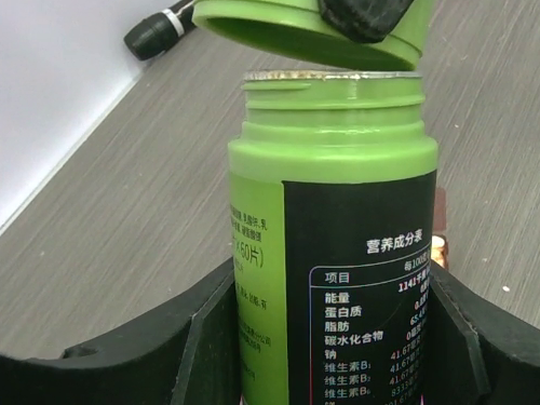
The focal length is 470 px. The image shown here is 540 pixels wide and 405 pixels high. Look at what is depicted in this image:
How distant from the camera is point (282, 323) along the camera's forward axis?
9.8cm

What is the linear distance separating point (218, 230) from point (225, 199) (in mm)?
36

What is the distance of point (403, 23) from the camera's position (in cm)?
8.1

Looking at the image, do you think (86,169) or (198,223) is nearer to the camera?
(198,223)

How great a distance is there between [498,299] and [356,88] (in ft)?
1.067

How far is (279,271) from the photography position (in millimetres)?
96

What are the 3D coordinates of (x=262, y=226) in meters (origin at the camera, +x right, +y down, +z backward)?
(-0.001, 0.005, -0.095)

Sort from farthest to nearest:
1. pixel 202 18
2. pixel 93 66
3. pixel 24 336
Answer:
pixel 93 66 → pixel 24 336 → pixel 202 18

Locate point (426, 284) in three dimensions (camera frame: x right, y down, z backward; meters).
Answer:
(0.036, 0.019, -0.103)

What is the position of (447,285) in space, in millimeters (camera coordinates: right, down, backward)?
(43, 20, -107)

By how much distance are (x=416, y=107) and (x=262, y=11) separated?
35mm

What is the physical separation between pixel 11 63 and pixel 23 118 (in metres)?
0.061

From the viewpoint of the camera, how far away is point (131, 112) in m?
0.614

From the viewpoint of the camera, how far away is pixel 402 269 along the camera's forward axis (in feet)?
0.308

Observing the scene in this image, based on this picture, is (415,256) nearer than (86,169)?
Yes

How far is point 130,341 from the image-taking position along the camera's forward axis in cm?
8.1

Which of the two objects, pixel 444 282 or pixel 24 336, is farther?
pixel 24 336

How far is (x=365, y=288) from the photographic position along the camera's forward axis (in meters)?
0.092

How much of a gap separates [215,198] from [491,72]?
31.9cm

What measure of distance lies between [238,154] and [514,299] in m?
0.327

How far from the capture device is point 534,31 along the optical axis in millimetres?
474

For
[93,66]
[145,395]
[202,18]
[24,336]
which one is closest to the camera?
[145,395]

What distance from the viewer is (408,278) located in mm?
96
